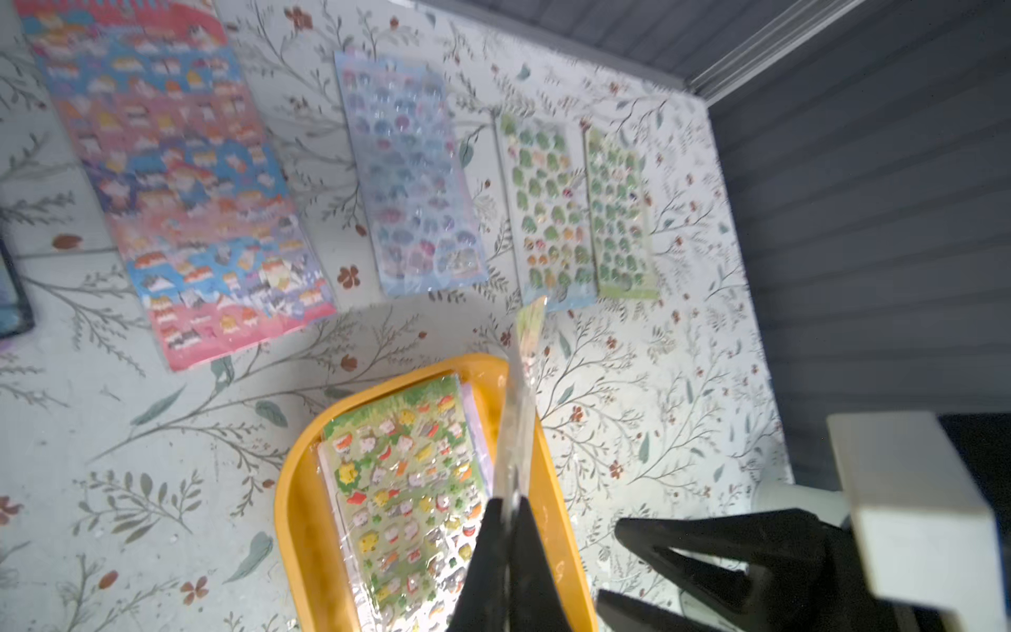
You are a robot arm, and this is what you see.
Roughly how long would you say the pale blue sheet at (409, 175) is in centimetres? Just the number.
19.6

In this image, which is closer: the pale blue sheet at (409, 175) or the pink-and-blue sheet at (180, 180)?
pink-and-blue sheet

